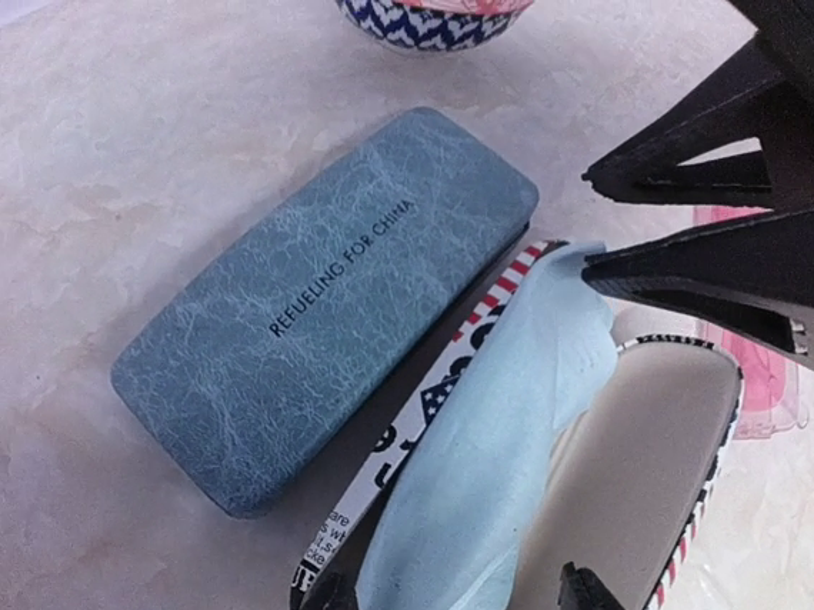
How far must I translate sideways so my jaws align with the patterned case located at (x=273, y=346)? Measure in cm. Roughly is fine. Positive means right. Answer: -5
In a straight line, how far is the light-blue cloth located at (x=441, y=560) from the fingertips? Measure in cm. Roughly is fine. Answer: 3
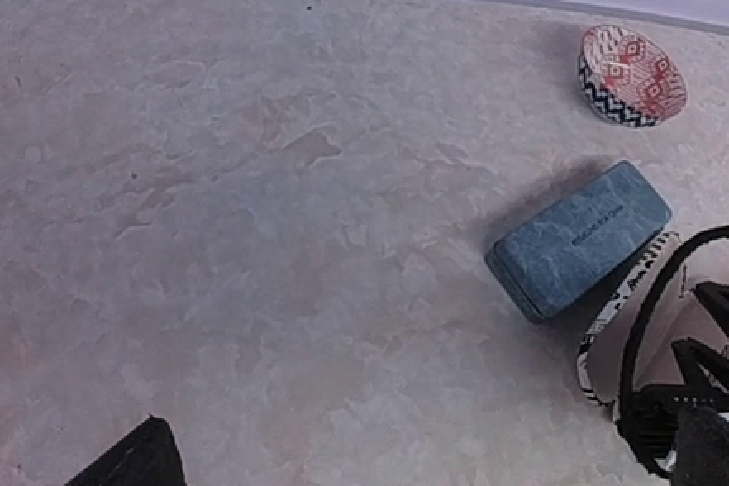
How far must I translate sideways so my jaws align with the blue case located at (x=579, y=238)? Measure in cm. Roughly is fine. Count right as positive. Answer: +12
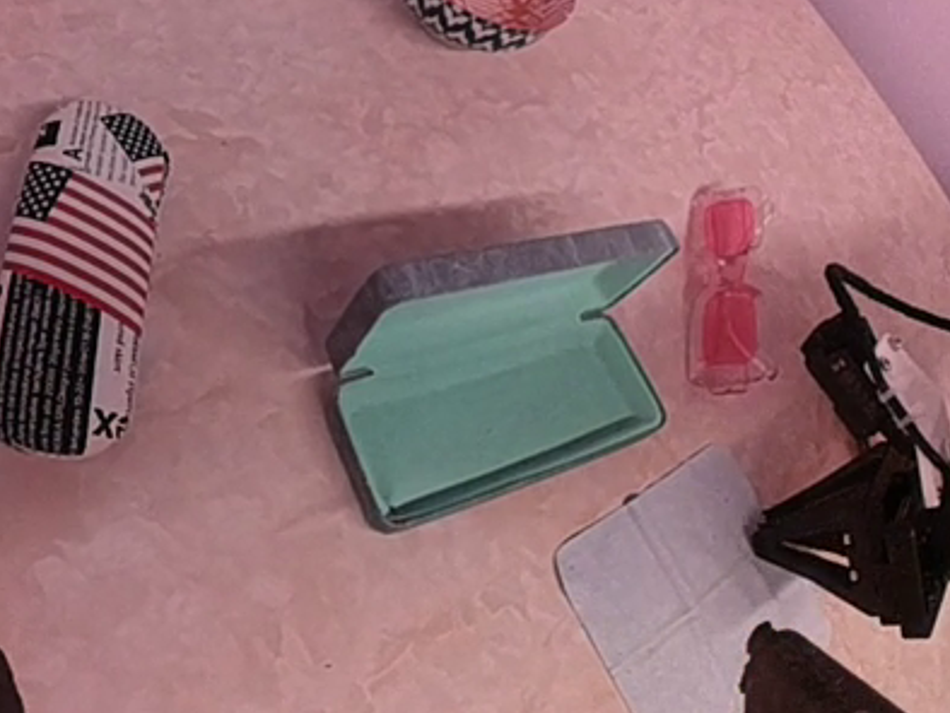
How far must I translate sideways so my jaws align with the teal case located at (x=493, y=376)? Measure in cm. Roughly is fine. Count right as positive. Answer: +6
